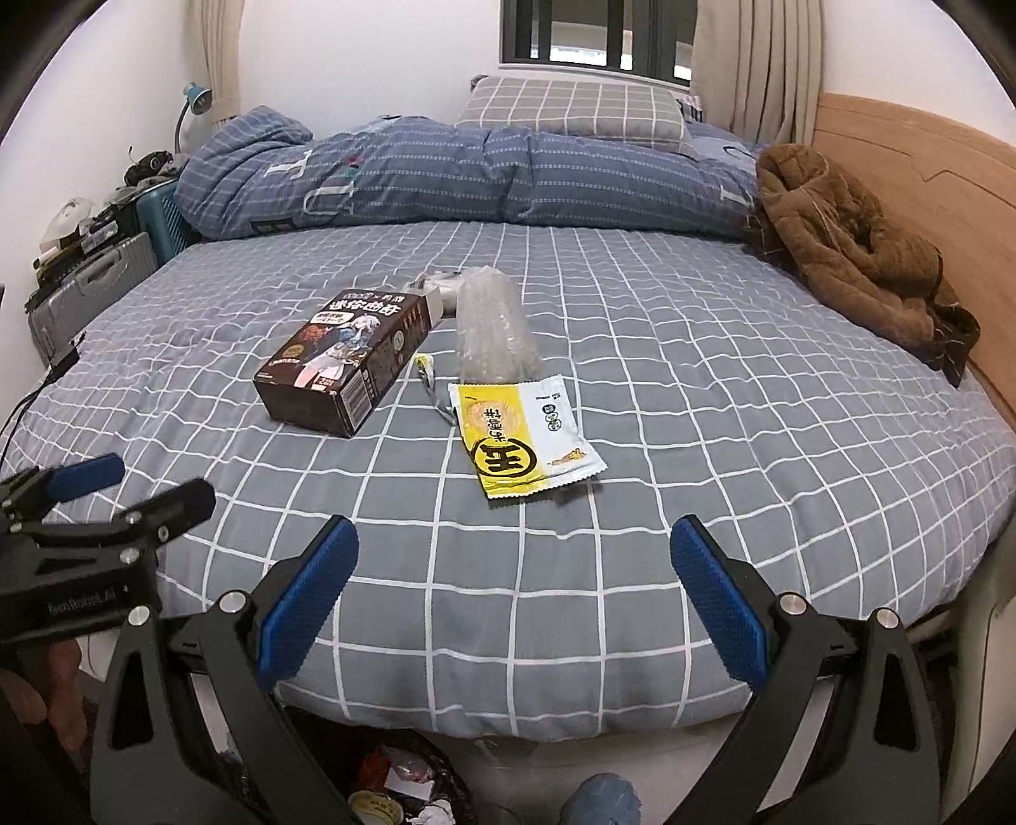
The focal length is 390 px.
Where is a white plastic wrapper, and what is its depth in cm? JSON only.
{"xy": [499, 350], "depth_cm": 30.6}
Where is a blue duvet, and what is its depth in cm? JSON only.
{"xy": [262, 173], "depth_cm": 73.1}
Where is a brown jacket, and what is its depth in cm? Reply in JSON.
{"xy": [809, 210], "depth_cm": 54.7}
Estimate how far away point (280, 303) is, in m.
0.46
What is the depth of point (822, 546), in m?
0.20
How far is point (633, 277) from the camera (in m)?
0.55
